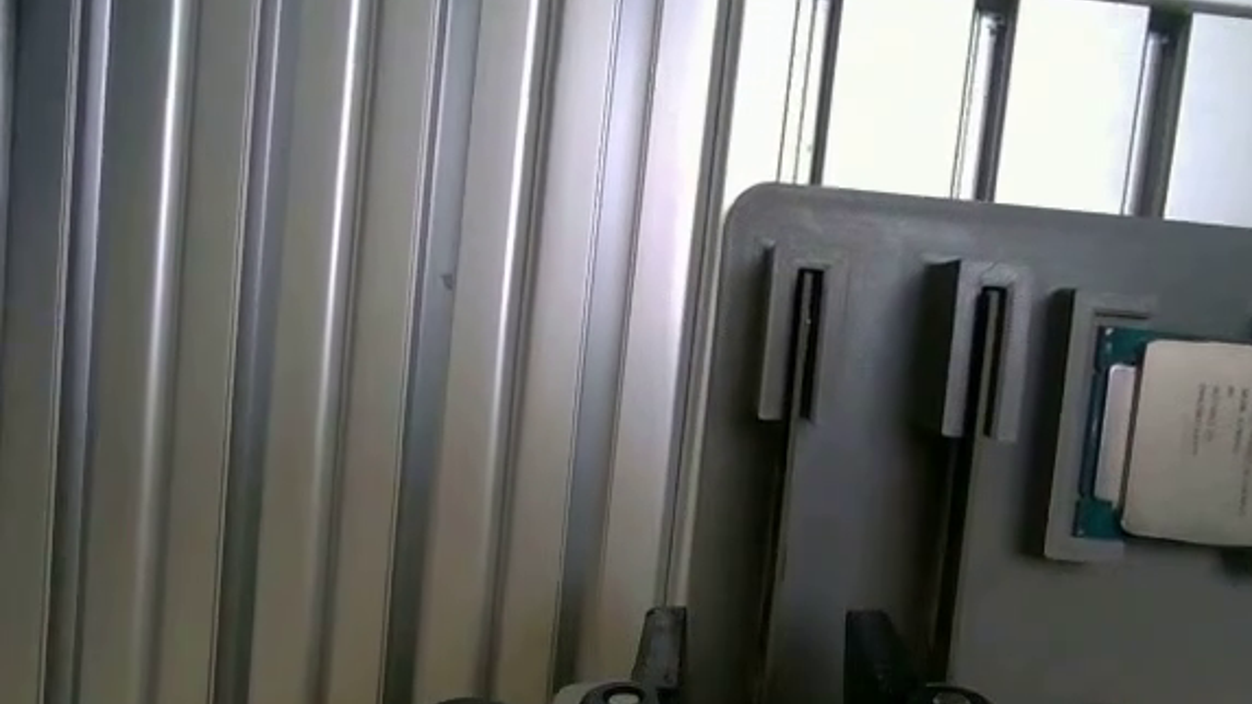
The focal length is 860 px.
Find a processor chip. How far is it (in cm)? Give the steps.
Pixel: (1220, 431)
Opposite edges: (1206, 543), (1233, 343)
Apparent span = sqrt((1233 - 1206)^2 + (543 - 343)^2) = 202 px
True span ≈ 4.2 cm
Distance = focal length * true span / apparent span = 860 * 4.2 / 202 = 17.9 cm
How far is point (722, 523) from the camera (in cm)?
19.6
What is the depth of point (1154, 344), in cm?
17.7
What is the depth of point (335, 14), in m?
0.190
